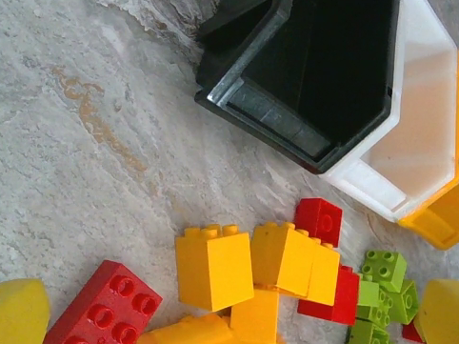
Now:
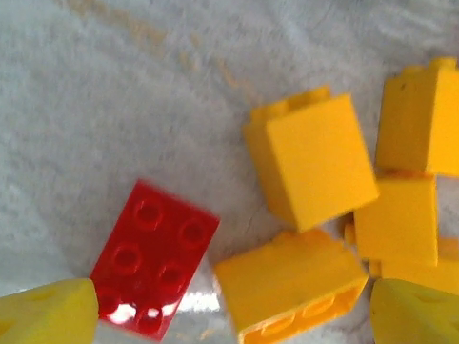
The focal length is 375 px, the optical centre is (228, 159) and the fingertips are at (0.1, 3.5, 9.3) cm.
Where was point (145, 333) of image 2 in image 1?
out of view
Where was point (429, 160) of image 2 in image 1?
[278, 280]
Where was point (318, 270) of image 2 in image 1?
[217, 339]
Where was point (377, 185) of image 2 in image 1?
[254, 290]
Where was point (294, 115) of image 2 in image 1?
[220, 238]
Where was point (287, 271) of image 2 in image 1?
[199, 338]
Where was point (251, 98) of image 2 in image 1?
[184, 221]
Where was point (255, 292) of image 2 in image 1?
out of view
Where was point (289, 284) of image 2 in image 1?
out of view
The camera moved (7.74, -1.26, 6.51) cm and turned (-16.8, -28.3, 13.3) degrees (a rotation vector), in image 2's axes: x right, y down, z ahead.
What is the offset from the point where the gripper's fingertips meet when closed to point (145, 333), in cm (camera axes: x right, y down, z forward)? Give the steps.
Match in image 1: out of view, so can't triangulate
Depth by eye ≈ 12.4 cm
Right of the camera = (x - centre x) × depth / focal length = (145 - 228) × 12.4 / 375 = -2.7 cm
Down from the camera = (y - centre y) × depth / focal length = (333 - 159) × 12.4 / 375 = 5.8 cm
Offset = (right, down, depth) - fingertips = (-2.7, 5.8, 12.4) - (0.1, 3.5, 9.3) = (-2.8, 2.3, 3.1) cm
Between the fingers? no
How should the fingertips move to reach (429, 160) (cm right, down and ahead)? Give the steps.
Match in image 1: (278, 280)
Lens distortion: small
With the camera's turn undone = (278, 280) rotated by (16.8, 28.3, -13.3) degrees = (511, 137)
Disparity in x = 511 - 429 = 82 px
Pixels from centre = 511 - 228 = 283 px
Depth = (focal length × move right - pixels from centre × move ahead) / disparity = (375 × 7.74 - 283 × 6.51) / 82 = (2902.5 - 1842.33) / 82 = 1060.17 / 82 = 12.9 cm
Right of the camera = (x - centre x) × depth / focal length = (429 - 228) × 12.9 / 375 = 6.9 cm
Down from the camera = (y - centre y) × depth / focal length = (160 - 159) × 12.9 / 375 = 0.0 cm
Offset = (right, down, depth) - fingertips = (6.9, 0.0, 12.9) - (0.1, 3.5, 9.3) = (6.8, -3.5, 3.6) cm
Between the fingers? no
